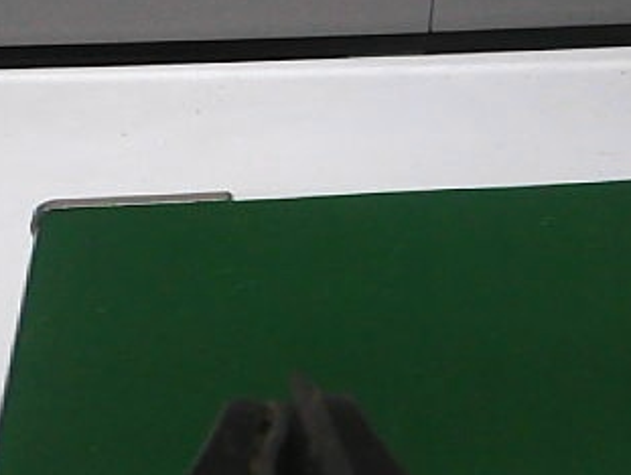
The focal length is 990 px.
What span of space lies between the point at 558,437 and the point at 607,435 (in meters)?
0.015

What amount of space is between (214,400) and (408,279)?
0.282 feet

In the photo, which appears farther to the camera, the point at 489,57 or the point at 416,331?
the point at 489,57

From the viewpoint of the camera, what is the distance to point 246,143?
0.522 m

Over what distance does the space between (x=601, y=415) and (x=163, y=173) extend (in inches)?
10.44

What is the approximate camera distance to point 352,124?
0.531 metres

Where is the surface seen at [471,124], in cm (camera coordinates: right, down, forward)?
(8.2, -6.0, 52.9)

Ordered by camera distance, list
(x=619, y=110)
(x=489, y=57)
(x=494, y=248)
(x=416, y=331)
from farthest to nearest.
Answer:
(x=489, y=57), (x=619, y=110), (x=494, y=248), (x=416, y=331)

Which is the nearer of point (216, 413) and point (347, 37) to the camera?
point (216, 413)

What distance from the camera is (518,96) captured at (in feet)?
1.790

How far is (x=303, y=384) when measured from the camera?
0.332 metres

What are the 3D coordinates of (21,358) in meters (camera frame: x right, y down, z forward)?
(-0.102, 0.042, 0.342)

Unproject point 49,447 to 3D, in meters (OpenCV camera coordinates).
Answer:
(-0.085, 0.067, 0.316)

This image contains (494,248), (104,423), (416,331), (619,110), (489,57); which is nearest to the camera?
(104,423)

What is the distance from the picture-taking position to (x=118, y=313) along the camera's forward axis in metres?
0.355

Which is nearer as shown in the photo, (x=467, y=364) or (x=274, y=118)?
(x=467, y=364)

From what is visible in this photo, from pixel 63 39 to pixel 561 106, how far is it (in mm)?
282

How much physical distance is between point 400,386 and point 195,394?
68mm

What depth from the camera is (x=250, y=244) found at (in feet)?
1.238

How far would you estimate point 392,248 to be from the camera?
375mm

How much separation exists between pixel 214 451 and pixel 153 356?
0.802 ft

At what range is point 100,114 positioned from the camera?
0.541 m

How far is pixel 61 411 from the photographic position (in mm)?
326
